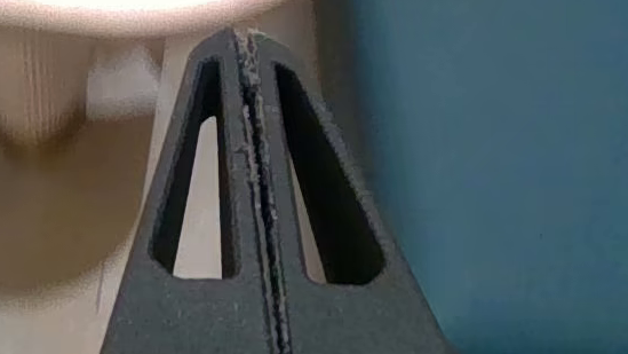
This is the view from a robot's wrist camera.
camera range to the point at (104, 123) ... 120.9 cm.
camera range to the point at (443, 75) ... 83.1 cm.
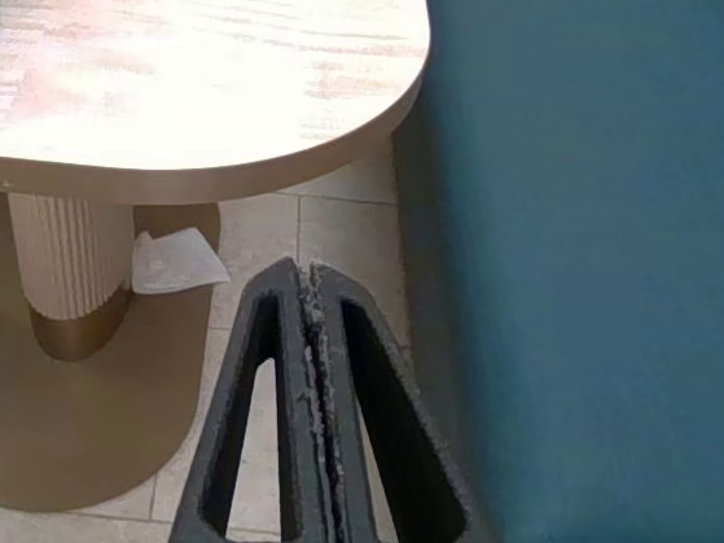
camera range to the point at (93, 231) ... 98.0 cm.
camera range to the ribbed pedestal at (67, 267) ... 99.8 cm.
